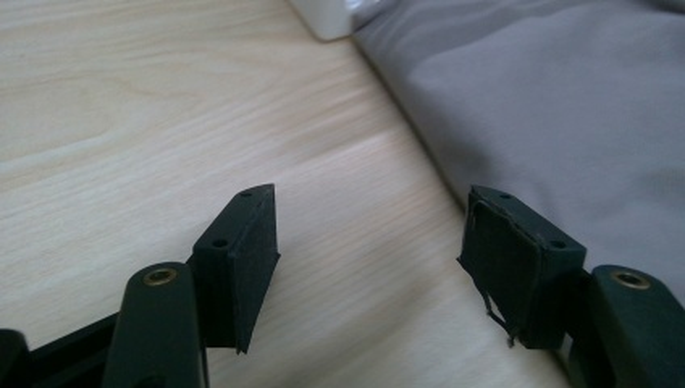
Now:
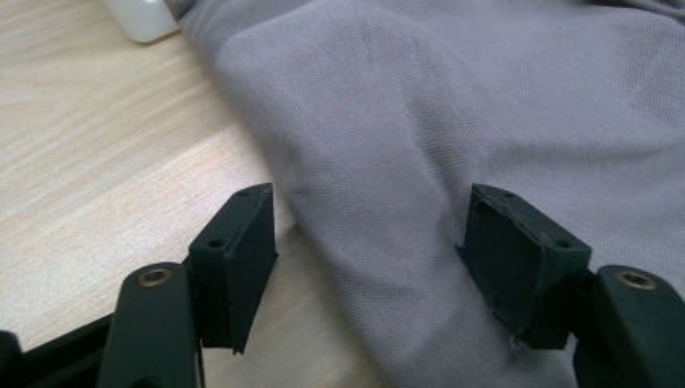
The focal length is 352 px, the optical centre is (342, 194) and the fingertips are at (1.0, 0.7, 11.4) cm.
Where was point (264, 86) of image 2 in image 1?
[459, 103]
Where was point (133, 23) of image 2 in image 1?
[320, 22]
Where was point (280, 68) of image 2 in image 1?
[475, 90]
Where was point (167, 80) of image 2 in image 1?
[343, 75]
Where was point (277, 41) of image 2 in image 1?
[473, 67]
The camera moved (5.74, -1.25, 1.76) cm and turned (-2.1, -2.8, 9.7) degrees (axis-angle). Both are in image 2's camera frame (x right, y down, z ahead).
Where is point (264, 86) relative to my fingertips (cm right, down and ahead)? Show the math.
Same point in image 1: (459, 103)
Lens distortion: small
With the camera's turn undone = (459, 103) rotated by (2.1, 2.8, -9.7) degrees = (461, 67)
Disparity in x = 461 - 264 = 197 px
Pixels from centre = 461 - 342 = 119 px
Depth = (focal length * move right - pixels from centre * move ahead) / disparity = (352 * 5.74 - 119 * 1.76) / 197 = (2020.48 - 209.44) / 197 = 1811.04 / 197 = 9.2 cm
Right of the camera = (x - centre x) * depth / focal length = (264 - 342) * 9.2 / 352 = -2.0 cm
Down from the camera = (y - centre y) * depth / focal length = (86 - 194) * 9.2 / 352 = -2.8 cm
Offset = (right, down, depth) - fingertips = (-2.0, -2.8, 9.2) - (1.0, 0.7, 11.4) = (-3.0, -3.5, -2.2) cm
Between the fingers? no
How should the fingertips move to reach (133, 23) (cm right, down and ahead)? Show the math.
Same point in image 1: (320, 22)
Lens distortion: small
With the camera's turn undone = (320, 22) rotated by (2.1, 2.8, -9.7) degrees = (307, 11)
Disparity in x = 307 - 133 = 174 px
Pixels from centre = 307 - 342 = -35 px
Depth = (focal length * move right - pixels from centre * move ahead) / disparity = (352 * 5.74 - (-35) * 1.76) / 174 = (2020.48 - (-61.6)) / 174 = 2082.08 / 174 = 12.0 cm
Right of the camera = (x - centre x) * depth / focal length = (133 - 342) * 12.0 / 352 = -7.1 cm
Down from the camera = (y - centre y) * depth / focal length = (23 - 194) * 12.0 / 352 = -5.8 cm
Offset = (right, down, depth) - fingertips = (-7.1, -5.8, 12.0) - (1.0, 0.7, 11.4) = (-8.1, -6.5, 0.6) cm
Between the fingers? no
